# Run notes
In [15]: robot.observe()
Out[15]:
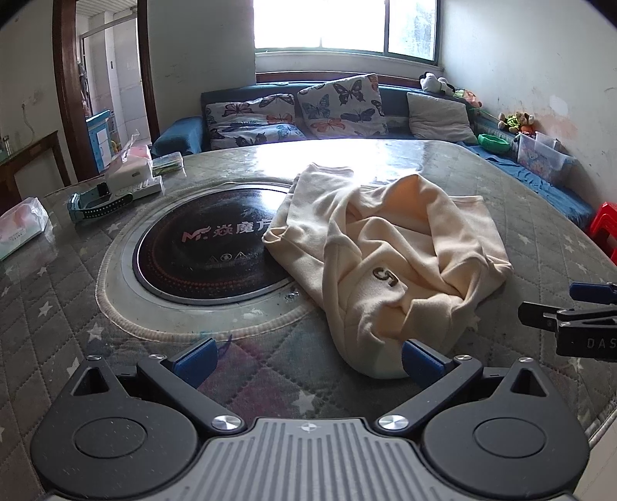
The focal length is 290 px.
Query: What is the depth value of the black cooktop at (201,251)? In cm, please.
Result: 29.9
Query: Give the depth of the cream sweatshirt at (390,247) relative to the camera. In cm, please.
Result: 23.8
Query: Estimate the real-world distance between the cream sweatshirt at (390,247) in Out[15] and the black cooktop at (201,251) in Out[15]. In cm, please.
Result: 19.8
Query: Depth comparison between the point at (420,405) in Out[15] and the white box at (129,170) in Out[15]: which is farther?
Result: white box at (129,170) in Out[15]
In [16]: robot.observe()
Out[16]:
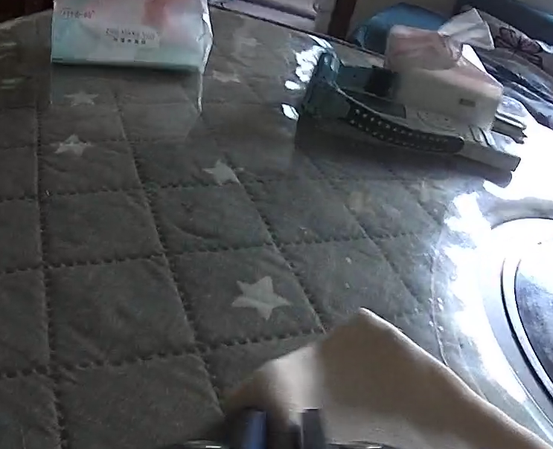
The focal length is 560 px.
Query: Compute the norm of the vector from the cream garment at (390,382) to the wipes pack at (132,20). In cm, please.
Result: 32.8
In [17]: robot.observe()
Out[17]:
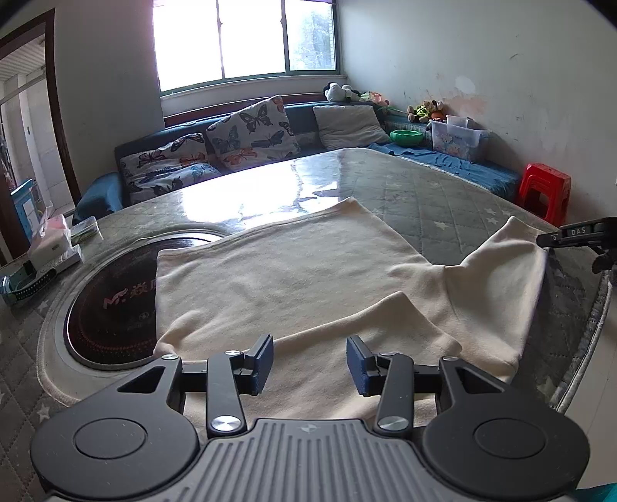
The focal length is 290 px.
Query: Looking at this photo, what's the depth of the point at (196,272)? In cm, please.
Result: 30.9
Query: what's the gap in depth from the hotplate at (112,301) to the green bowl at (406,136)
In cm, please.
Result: 168.2
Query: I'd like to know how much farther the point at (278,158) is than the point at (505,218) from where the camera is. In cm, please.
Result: 153.5
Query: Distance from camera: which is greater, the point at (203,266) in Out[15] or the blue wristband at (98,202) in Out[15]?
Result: blue wristband at (98,202) in Out[15]
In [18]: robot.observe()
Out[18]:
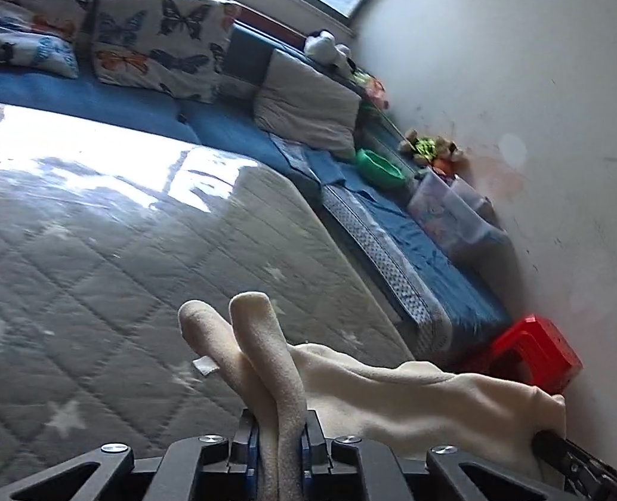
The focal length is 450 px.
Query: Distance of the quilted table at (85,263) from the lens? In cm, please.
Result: 29.9
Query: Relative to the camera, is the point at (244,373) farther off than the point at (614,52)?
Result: No.
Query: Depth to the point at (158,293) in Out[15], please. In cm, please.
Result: 24.7
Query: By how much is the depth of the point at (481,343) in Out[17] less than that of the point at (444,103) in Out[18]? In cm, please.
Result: 217.7
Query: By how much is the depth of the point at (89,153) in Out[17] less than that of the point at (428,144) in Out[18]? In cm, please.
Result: 84.1
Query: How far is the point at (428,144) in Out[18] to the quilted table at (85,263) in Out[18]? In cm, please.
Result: 224.6
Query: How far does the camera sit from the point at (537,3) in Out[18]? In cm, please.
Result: 194.1
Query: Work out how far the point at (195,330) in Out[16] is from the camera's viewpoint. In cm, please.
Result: 20.4
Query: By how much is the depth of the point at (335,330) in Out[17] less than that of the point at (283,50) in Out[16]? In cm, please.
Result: 30.8
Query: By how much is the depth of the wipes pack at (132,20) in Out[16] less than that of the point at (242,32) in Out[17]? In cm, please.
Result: 168.7
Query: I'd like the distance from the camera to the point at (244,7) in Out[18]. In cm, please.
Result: 228.6
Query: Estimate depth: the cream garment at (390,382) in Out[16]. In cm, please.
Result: 17.3
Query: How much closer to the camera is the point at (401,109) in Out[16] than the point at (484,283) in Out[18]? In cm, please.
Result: 159.0
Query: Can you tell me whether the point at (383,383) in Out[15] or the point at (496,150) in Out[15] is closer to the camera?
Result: point at (383,383) in Out[15]
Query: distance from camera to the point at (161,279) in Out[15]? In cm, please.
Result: 26.4
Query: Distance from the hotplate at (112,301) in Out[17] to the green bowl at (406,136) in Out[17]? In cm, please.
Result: 223.5
